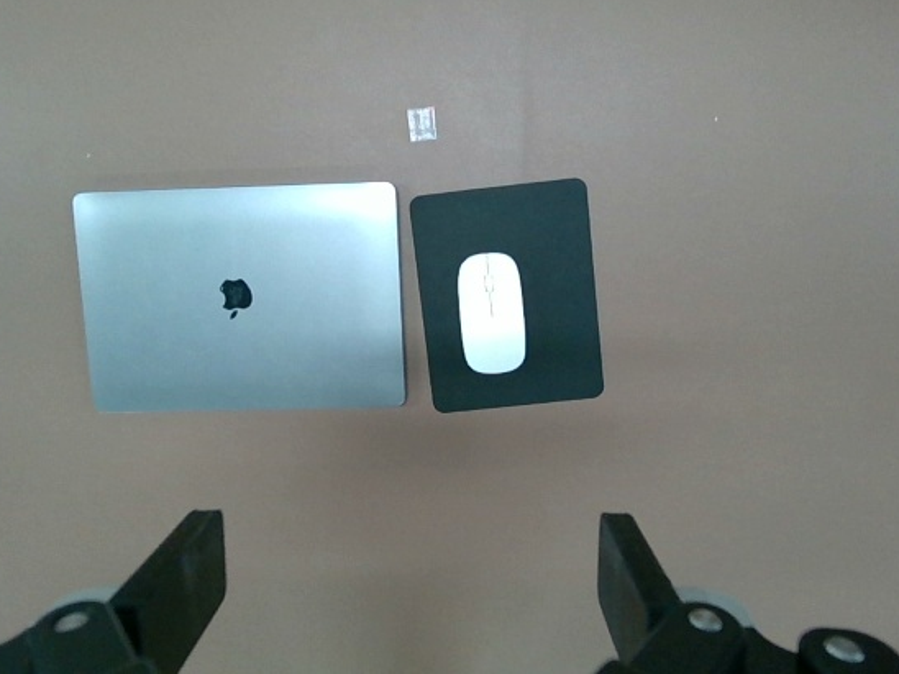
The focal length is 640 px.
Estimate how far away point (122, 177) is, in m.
0.593
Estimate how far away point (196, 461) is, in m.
0.624
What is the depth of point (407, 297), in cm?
59.6
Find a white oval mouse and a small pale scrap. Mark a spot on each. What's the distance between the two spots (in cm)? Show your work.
White oval mouse: at (489, 276), depth ≈ 59.1 cm
Small pale scrap: at (420, 117), depth ≈ 57.7 cm
Gap in the image plane ≈ 15.7 cm
Depth gap = 59.1 - 57.7 = 1.4 cm
Total distance = sqrt(gap in the image plane^2 + depth gap^2) = sqrt(15.7^2 + 1.4^2) = 15.8 cm
